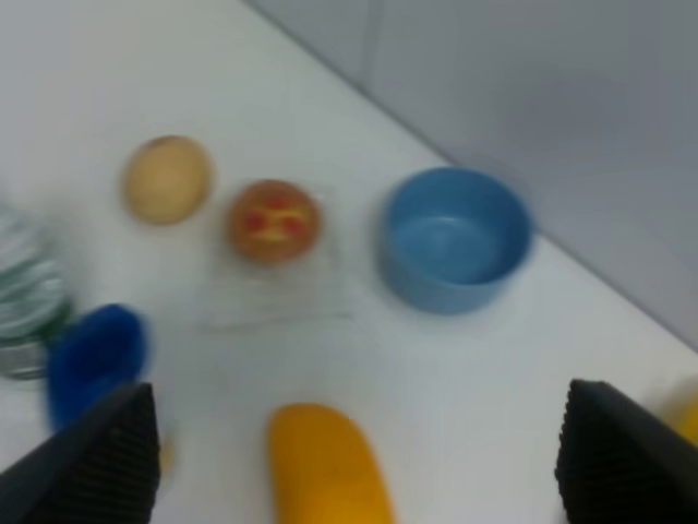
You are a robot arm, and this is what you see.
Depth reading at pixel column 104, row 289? 484 mm.
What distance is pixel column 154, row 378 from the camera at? 448 mm.
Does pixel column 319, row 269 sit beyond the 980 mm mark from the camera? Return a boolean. False
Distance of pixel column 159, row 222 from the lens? 500 mm.
